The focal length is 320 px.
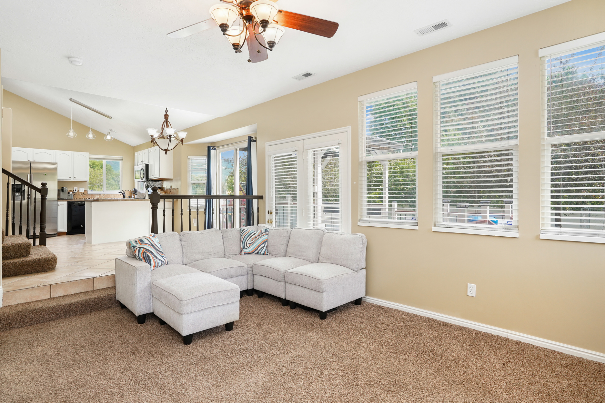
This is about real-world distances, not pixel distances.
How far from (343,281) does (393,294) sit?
64 cm

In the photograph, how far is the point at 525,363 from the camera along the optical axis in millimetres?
2369

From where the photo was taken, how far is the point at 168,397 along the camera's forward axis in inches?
75.6

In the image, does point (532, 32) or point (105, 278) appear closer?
point (532, 32)

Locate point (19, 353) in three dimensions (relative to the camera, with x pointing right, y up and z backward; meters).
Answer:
(-2.18, -1.17, -2.44)

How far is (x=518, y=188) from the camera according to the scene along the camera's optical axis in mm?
2754

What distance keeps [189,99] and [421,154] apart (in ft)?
11.6

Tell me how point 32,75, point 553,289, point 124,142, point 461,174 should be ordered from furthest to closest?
1. point 124,142
2. point 32,75
3. point 461,174
4. point 553,289

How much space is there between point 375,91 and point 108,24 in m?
2.71

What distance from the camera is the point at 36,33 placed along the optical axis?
2.85m

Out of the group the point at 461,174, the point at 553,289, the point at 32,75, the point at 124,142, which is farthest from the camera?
the point at 124,142

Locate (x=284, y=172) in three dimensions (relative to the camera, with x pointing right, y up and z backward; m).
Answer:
(-0.27, 0.45, -4.86)

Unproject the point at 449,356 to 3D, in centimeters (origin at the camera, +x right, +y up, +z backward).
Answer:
(112, -119, -245)

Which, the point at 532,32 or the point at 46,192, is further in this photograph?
the point at 46,192

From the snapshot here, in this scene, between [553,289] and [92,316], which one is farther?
[92,316]

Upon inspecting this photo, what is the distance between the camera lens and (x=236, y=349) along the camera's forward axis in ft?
8.37

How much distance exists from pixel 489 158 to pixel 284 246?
2585mm

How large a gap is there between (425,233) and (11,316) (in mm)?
3998

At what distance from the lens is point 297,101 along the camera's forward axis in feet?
15.1

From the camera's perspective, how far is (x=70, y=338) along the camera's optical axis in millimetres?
2720

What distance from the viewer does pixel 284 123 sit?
4.80 metres

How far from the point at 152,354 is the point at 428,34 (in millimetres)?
3653

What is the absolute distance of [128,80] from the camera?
4019 millimetres
